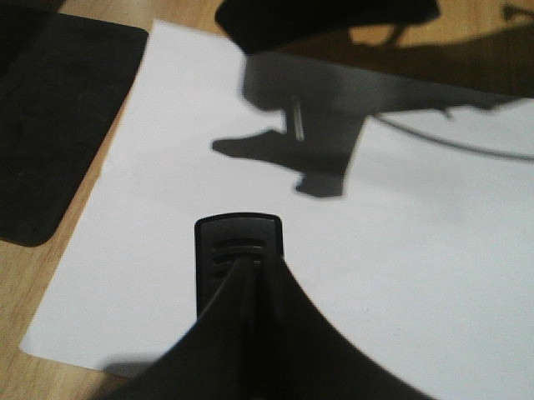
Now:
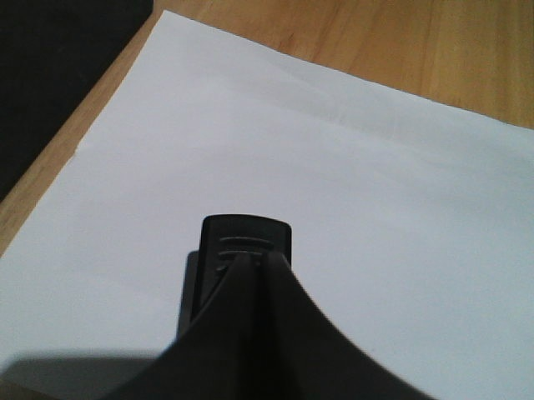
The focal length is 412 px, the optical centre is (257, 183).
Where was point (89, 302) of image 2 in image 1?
[132, 299]
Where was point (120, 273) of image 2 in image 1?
[154, 271]
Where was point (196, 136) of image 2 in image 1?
[201, 141]
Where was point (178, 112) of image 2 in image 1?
[182, 123]
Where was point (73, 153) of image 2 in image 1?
[99, 175]
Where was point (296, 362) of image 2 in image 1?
on the gripper
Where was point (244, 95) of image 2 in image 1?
[239, 96]
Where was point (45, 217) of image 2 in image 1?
[85, 234]
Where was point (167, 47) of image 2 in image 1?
[164, 65]
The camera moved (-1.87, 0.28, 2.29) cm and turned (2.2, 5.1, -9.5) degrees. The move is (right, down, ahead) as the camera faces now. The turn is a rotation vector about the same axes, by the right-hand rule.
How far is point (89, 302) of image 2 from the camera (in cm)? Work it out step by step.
In image 1: (132, 299)
Lens distortion: small
Without the rotation = (132, 299) rotated by (-2.2, -5.1, 9.5) degrees = (69, 294)
Shift in x = 69 - 89 = -20 px
Pixels from centre = 69 - 257 = -188 px
Depth = (focal length * move right - pixels from centre * move ahead) / shift = (412 * (-1.87) - (-188) * 2.29) / (-20) = (-770.44 - (-430.52)) / (-20) = -339.92 / (-20) = 17.0 cm
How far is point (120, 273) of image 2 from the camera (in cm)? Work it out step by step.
In image 1: (154, 271)
Lens distortion: small
Without the rotation = (154, 271) rotated by (-2.2, -5.1, 9.5) degrees = (98, 268)
Shift in x = 98 - 120 = -22 px
Pixels from centre = 98 - 257 = -159 px
Depth = (focal length * move right - pixels from centre * move ahead) / shift = (412 * (-1.87) - (-159) * 2.29) / (-22) = (-770.44 - (-364.11)) / (-22) = -406.33 / (-22) = 18.5 cm
